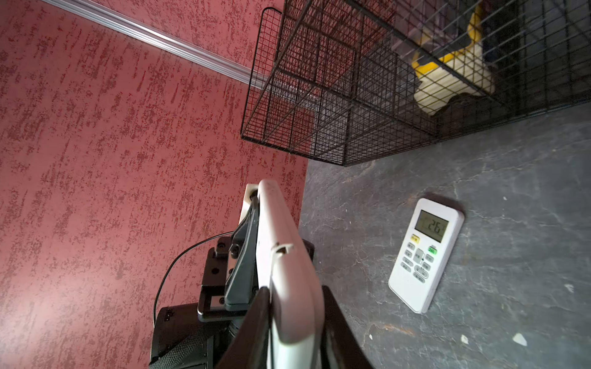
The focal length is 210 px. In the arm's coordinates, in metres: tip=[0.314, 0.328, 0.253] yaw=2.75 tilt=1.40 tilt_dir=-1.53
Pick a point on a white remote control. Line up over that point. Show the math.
White remote control: at (436, 222)
Spot straight below the gripper: (560, 314)
Error right in the picture ~ -0.051 m
Error up in the picture ~ 0.097 m
Picture right, in the arm's axes = (cos(yaw), sin(yaw)) = (cos(2.75), sin(2.75)) = (-0.924, 0.382)
Picture up, in the arm's axes = (-sin(yaw), cos(yaw)) = (-0.382, -0.924)
Move = error right * picture right + error up * picture up = -0.051 * (-0.924, 0.382) + 0.097 * (-0.382, -0.924) = (0.010, -0.109) m
Goal = tip + move = (0.314, 0.328) + (0.010, -0.109) = (0.324, 0.219) m
Distance to move = sqrt(0.010**2 + (-0.109)**2) = 0.109 m
Already lined up (within 0.02 m)? 0.109 >= 0.02, so no
